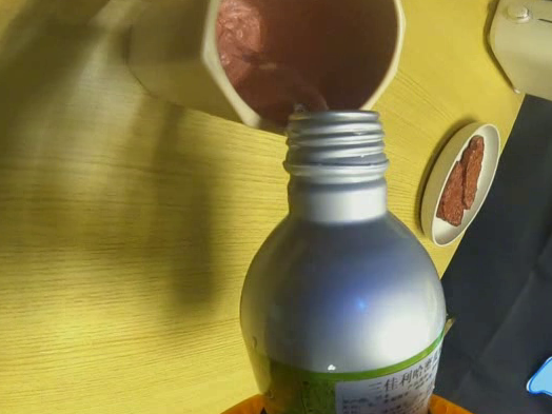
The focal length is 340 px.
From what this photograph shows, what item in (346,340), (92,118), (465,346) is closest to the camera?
(346,340)

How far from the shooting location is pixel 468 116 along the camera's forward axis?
0.43 metres

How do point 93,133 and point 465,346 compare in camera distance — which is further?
point 465,346

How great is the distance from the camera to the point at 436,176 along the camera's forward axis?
40.1cm

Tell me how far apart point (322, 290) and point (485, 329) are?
0.73 metres

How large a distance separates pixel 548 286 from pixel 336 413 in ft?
2.26

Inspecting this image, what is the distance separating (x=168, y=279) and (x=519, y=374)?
2.406ft

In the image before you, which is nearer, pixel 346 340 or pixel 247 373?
pixel 346 340

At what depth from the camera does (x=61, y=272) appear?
8.36 inches

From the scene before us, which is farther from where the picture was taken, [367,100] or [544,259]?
[544,259]

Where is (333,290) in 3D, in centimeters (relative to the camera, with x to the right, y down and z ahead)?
(1.3, 2.2, 7.8)

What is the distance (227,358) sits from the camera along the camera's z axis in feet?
1.09

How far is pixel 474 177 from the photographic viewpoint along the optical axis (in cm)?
47.5

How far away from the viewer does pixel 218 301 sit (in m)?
0.30

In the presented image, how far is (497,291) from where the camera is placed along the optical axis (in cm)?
59.3

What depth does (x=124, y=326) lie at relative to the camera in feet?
0.83

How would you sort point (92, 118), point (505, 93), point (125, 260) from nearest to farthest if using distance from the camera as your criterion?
point (92, 118)
point (125, 260)
point (505, 93)

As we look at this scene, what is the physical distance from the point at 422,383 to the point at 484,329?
69.6 centimetres

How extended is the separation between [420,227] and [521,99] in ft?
1.32

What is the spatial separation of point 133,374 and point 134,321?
0.07m

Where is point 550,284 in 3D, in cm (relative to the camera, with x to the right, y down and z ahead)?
(54.2, 16.1, 51.3)

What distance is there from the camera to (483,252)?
62.9 centimetres

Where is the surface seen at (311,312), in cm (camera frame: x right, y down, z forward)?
(0.8, 2.8, 7.8)
